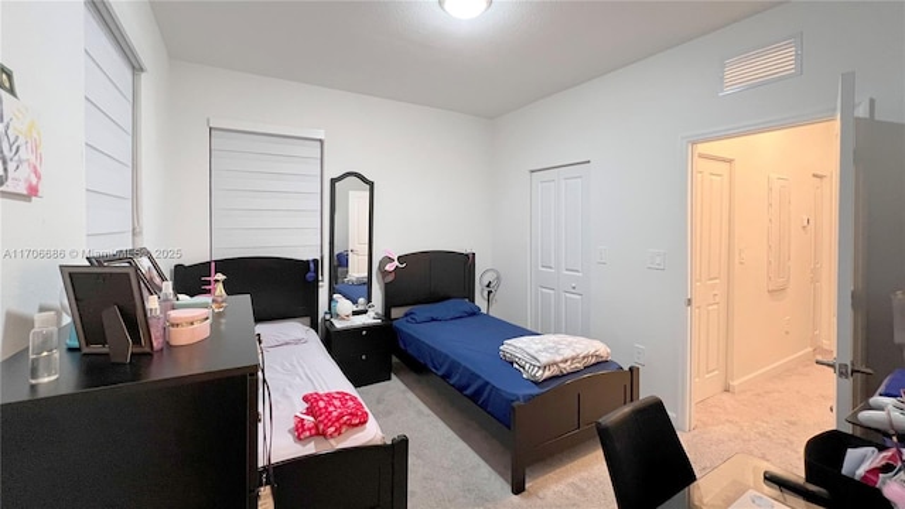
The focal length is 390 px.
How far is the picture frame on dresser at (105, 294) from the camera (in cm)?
83.3
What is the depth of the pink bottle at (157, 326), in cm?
87.2
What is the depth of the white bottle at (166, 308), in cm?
105.9
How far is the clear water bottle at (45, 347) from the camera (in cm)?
71.8
